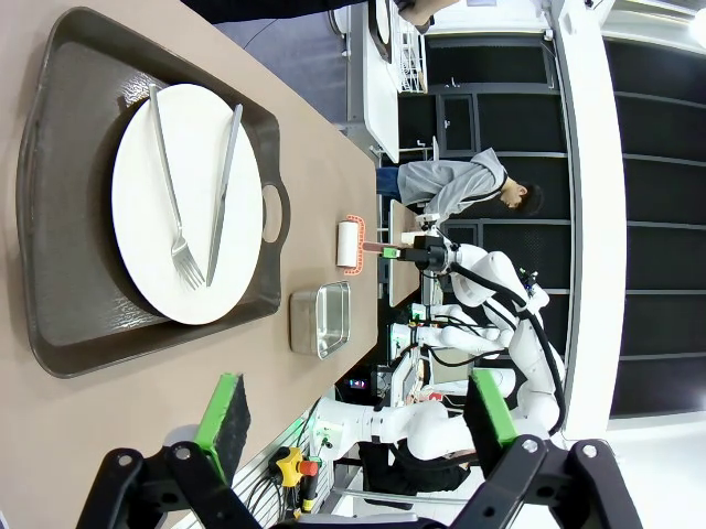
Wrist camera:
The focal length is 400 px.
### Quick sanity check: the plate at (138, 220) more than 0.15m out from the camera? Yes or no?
Yes

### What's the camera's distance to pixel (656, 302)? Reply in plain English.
Roughly 3.71m.

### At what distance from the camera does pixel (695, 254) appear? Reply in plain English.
Pixel (695, 254) sits about 3.49m away.

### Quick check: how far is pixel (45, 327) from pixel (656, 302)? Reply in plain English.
It's about 5.16m.

